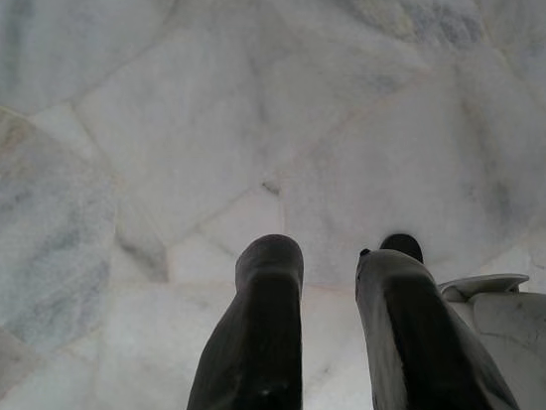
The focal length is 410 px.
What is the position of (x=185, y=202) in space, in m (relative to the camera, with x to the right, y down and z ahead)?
(-0.148, -0.005, 0.691)

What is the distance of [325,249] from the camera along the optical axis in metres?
0.65

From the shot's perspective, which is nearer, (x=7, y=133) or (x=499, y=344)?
(x=499, y=344)

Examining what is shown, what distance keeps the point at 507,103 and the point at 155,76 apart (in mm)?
592

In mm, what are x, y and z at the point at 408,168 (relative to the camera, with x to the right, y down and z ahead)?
(219, -59, 642)

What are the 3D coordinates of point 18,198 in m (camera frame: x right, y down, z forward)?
(-0.455, -0.012, 0.741)

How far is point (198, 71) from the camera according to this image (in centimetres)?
70.4

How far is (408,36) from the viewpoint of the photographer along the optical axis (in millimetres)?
663

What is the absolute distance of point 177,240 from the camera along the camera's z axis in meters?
0.69

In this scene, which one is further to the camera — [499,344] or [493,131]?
[493,131]

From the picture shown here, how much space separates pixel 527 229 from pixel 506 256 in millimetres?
54

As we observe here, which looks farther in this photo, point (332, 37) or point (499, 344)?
point (332, 37)

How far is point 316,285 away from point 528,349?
466mm

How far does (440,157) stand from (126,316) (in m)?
0.59

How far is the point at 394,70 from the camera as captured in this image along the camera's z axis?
660 mm

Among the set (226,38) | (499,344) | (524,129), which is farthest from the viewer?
(226,38)

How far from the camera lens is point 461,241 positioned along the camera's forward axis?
0.62m

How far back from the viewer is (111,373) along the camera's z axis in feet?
2.26

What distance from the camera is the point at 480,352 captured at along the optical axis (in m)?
0.07

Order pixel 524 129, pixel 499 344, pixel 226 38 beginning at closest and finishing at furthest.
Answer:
pixel 499 344, pixel 524 129, pixel 226 38

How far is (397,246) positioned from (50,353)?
2.037 feet

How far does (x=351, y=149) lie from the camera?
65.6 cm

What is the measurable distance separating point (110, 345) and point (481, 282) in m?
0.62
